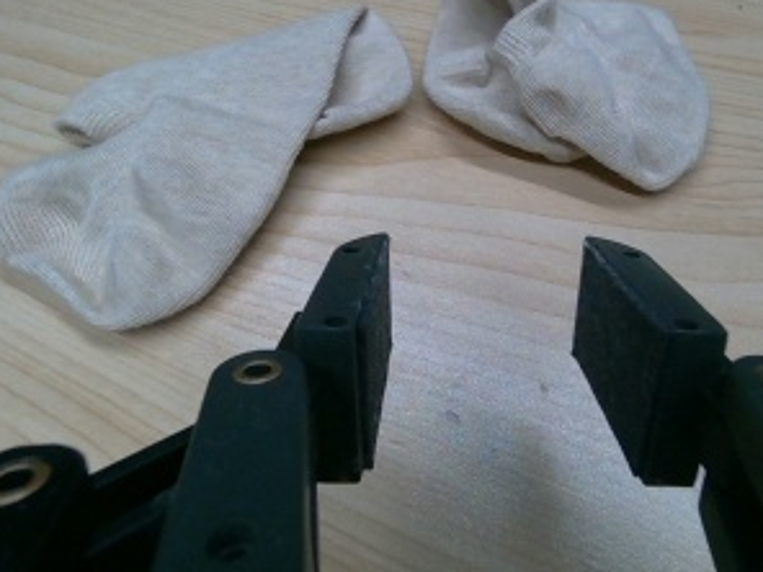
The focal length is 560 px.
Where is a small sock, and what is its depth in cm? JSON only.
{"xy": [563, 73], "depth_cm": 15.8}
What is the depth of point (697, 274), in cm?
15.0
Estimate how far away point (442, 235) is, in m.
0.16
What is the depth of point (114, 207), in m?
0.15
